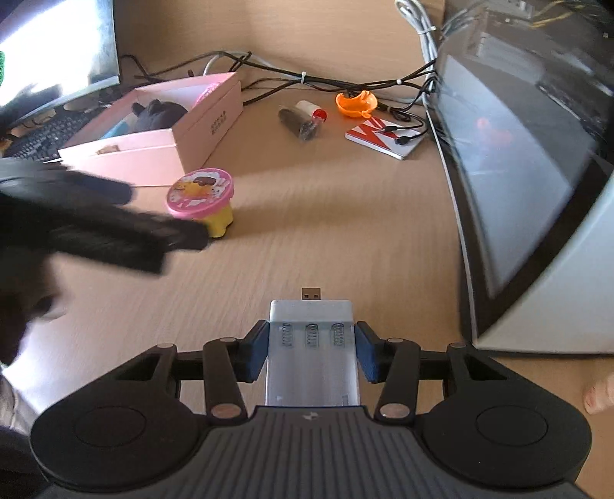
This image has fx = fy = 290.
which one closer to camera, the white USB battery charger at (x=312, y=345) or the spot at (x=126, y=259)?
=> spot at (x=126, y=259)
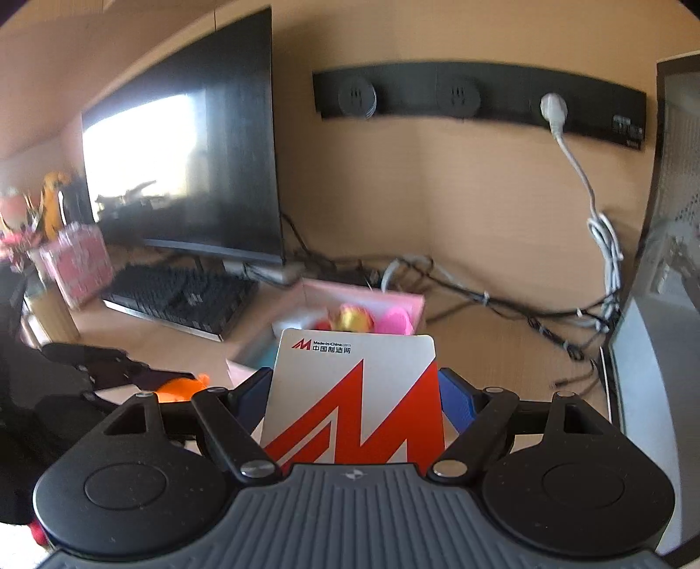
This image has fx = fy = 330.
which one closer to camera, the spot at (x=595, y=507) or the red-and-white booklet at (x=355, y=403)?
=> spot at (x=595, y=507)
